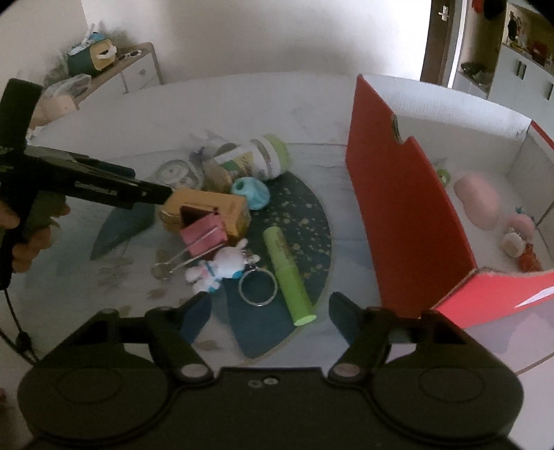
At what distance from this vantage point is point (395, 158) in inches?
5.58

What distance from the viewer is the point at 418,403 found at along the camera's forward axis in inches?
1.58

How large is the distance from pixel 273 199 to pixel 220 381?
0.20 m

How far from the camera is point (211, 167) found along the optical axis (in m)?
0.22

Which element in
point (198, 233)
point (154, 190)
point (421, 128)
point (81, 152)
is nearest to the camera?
point (198, 233)

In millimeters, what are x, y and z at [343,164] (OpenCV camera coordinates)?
(80, -79, 270)

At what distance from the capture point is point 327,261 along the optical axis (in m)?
0.20

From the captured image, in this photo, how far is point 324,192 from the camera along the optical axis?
245mm

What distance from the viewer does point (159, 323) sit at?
0.259 feet

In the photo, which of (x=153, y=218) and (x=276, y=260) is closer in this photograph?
(x=276, y=260)

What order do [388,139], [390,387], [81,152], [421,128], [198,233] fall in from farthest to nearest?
[81,152] > [421,128] > [198,233] > [388,139] > [390,387]

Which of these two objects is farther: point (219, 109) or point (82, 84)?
point (82, 84)

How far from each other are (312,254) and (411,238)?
90 mm

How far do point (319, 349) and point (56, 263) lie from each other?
0.28 metres

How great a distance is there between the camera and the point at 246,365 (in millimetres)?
155

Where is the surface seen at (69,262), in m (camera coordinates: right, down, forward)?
(-0.216, 0.028, 0.212)

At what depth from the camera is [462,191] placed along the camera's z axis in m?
0.22

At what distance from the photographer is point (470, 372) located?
44 mm

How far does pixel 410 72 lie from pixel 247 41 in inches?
29.61

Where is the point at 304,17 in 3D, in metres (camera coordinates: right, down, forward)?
(0.134, -0.886, 0.756)

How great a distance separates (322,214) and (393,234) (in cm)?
8.4

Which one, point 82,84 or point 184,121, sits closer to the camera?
point 184,121

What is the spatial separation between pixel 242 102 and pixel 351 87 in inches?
8.30
